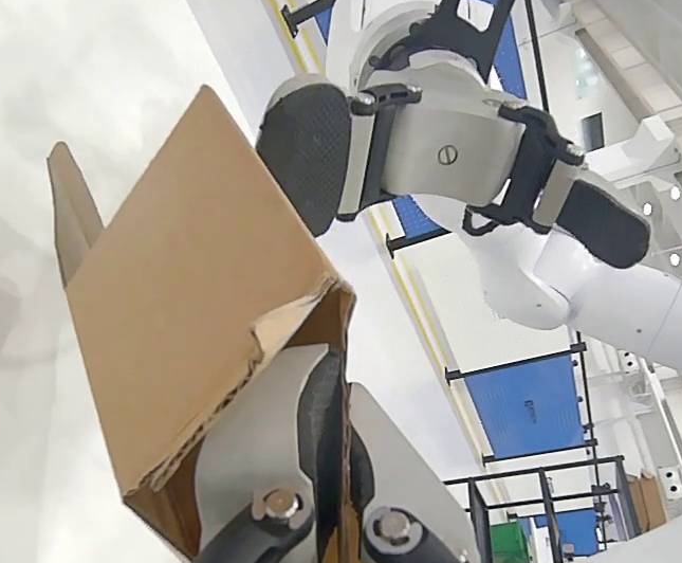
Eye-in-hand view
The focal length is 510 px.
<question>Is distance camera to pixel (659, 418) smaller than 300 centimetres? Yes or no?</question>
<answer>No</answer>
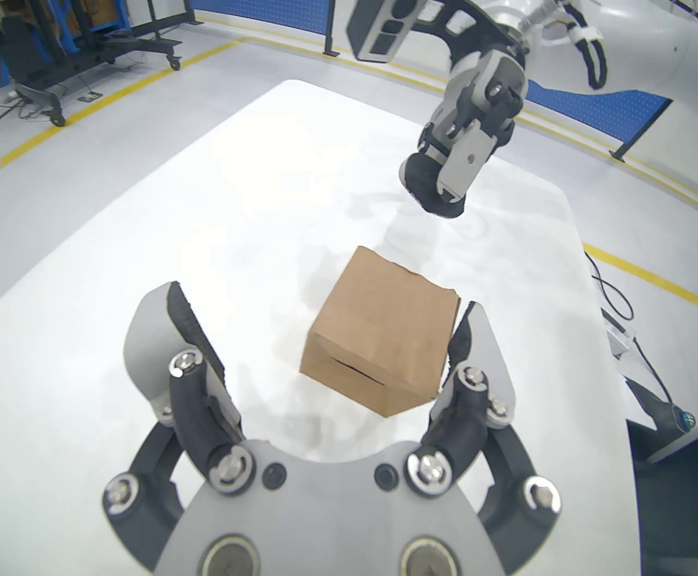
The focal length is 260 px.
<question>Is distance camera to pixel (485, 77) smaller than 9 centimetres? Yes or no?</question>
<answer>No</answer>
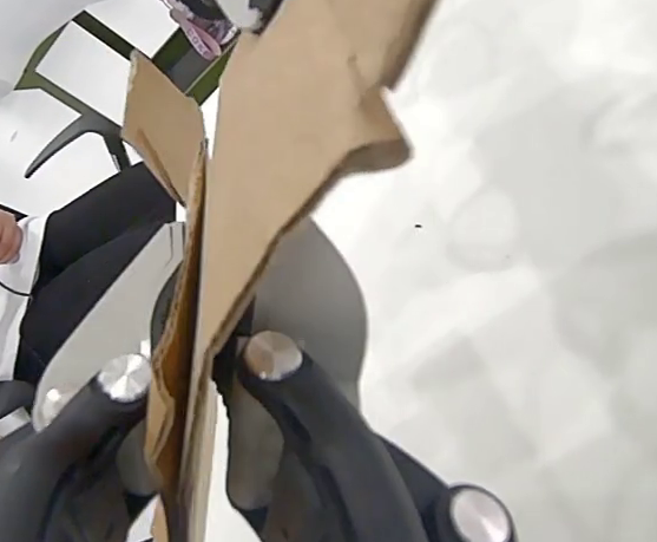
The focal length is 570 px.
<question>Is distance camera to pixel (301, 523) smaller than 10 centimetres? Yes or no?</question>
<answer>Yes</answer>
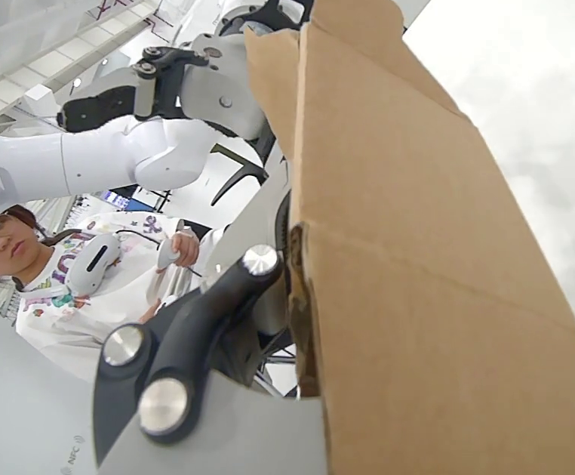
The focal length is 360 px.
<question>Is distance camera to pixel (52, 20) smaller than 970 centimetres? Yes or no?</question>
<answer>Yes</answer>
